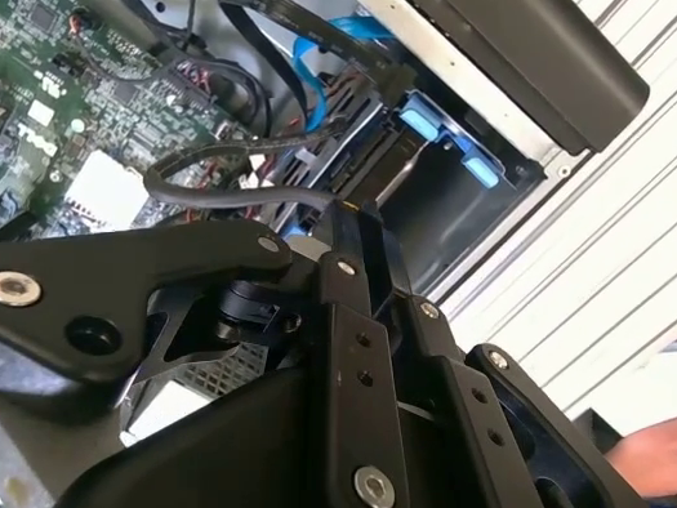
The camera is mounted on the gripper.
how far between the spot at (410, 453) and the spot at (379, 302)
[A] 3.2 centimetres [B] 5.3 centimetres
Answer: B
hey which is further back, the spot at (419, 293) or the spot at (72, 206)
[A] the spot at (419, 293) [B] the spot at (72, 206)
Answer: B
Which of the spot at (410, 453) and the spot at (206, 504) is at the greater distance from the camera?
[A] the spot at (206, 504) [B] the spot at (410, 453)
Answer: B
Of the two, the spot at (99, 313) and the spot at (344, 221), which is closest to the camera?
[A] the spot at (344, 221) [B] the spot at (99, 313)
Answer: B
From the camera's point of view, is the spot at (379, 302) more than 9 centimetres away?
[A] Yes [B] No
Answer: A
Measure the straight-line distance from the spot at (72, 206) to the spot at (206, 504).
[A] 54.6 centimetres [B] 34.5 centimetres
Answer: B
If you measured straight from the spot at (99, 313) to the spot at (419, 293) with a ruler, what would you get?
[A] 9.3 centimetres [B] 33.5 centimetres [C] 17.6 centimetres
Answer: C
